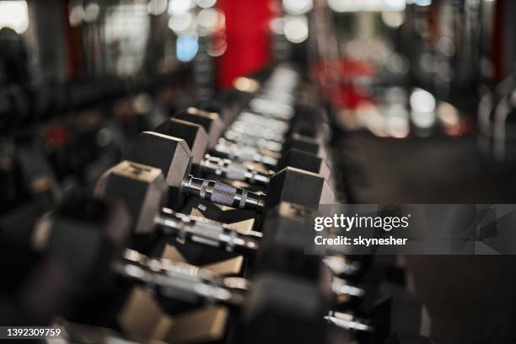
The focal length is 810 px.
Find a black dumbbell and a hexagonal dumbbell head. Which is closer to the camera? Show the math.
Black dumbbell: pixel (218, 192), depth ≈ 129.5 cm
Hexagonal dumbbell head: pixel (84, 235), depth ≈ 94.6 cm
Compare the depths: 94.6 < 129.5
Answer: hexagonal dumbbell head
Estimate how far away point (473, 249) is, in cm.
130.7
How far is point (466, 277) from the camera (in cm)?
179.4
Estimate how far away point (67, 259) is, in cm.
94.4
